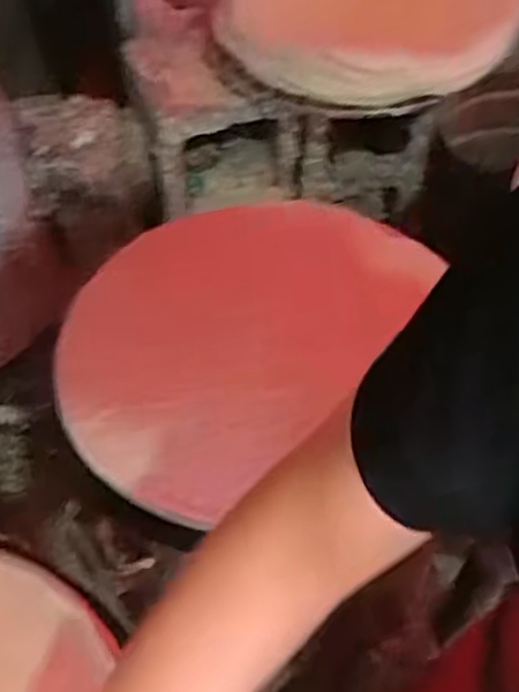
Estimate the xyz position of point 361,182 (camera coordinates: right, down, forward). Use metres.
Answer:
(0.152, -0.243, 1.251)

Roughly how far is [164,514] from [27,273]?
1.883ft

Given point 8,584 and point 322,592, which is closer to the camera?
point 322,592

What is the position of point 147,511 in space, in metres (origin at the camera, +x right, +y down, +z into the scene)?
(-0.089, 0.130, 0.628)

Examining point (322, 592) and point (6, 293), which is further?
point (6, 293)

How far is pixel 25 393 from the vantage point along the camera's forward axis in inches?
48.35

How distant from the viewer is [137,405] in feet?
2.26

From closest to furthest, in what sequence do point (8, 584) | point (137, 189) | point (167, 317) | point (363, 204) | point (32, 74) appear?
point (8, 584), point (167, 317), point (137, 189), point (363, 204), point (32, 74)

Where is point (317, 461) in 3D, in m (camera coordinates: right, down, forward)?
(0.027, 0.054, 0.376)

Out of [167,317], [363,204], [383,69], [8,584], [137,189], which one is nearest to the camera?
[8,584]

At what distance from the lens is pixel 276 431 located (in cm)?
66.5

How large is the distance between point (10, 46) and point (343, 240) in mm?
1159

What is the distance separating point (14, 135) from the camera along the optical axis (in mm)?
1046

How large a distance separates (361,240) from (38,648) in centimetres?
48.9

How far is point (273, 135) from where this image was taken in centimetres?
116.0

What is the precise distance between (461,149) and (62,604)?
43.02 inches

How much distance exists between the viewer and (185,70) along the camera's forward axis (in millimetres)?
1065

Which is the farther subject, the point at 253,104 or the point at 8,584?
the point at 253,104

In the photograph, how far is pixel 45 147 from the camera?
3.539 ft

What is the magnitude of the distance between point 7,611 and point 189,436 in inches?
7.87

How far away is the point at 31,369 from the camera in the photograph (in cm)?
121.2

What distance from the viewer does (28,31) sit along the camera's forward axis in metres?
1.69

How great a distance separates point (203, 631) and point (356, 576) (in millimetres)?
78
